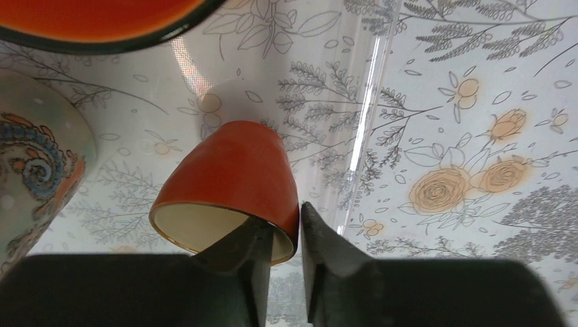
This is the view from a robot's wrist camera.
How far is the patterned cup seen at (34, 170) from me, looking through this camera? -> The range from the camera to the patterned cup seen at (34, 170) is 121 mm.
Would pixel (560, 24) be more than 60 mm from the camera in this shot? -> yes
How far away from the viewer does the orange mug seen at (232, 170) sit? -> The depth at the orange mug seen at (232, 170) is 117 mm.
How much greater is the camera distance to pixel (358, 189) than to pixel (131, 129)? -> With pixel (131, 129) set to zero depth, pixel (358, 189) sits at 30 mm.
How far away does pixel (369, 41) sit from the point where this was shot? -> The range from the camera to pixel (369, 41) is 141 mm.
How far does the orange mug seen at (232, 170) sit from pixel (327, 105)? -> Measured point to point, pixel (327, 105) and the orange mug seen at (232, 170) are 70 mm apart.
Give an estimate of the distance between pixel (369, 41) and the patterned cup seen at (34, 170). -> The real-world distance between pixel (369, 41) and the patterned cup seen at (34, 170) is approximately 159 mm.
